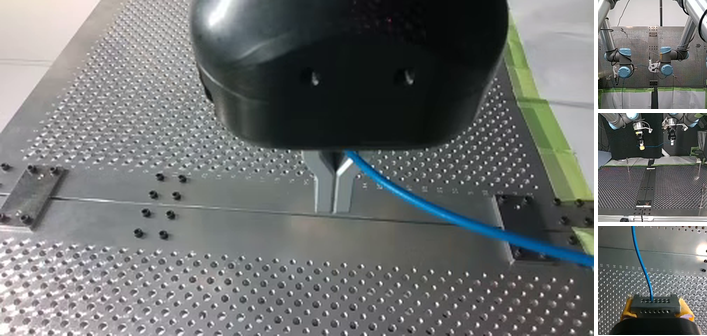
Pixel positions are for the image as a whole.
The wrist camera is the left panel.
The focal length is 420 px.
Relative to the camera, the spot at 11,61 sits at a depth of 74 cm.
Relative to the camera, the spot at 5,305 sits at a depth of 45 cm.
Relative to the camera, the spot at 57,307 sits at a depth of 45 cm.
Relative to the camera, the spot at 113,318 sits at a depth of 45 cm.
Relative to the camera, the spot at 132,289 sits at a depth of 47 cm.
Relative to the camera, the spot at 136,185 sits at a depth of 57 cm.
